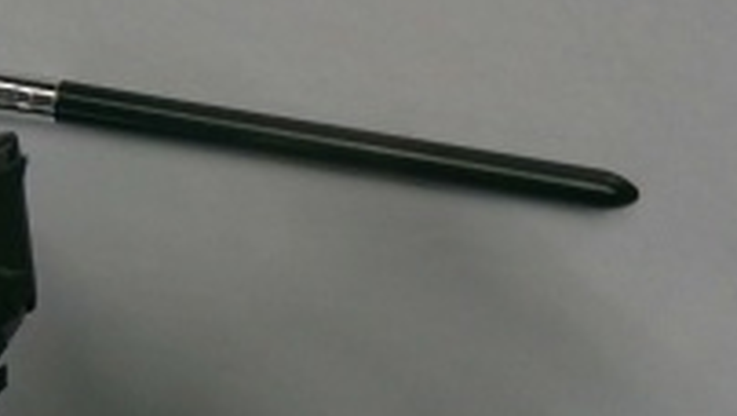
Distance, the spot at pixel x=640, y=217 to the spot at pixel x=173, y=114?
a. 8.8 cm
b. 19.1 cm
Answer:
a.
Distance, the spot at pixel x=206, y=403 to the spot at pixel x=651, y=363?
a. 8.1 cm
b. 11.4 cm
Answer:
a.
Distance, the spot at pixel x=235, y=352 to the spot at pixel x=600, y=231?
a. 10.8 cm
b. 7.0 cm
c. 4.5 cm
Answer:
b.
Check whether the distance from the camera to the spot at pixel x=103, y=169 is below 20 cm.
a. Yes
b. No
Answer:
a.
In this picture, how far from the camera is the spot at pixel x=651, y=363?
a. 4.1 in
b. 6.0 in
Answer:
b.
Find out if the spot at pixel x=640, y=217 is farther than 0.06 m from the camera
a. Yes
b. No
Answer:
a.
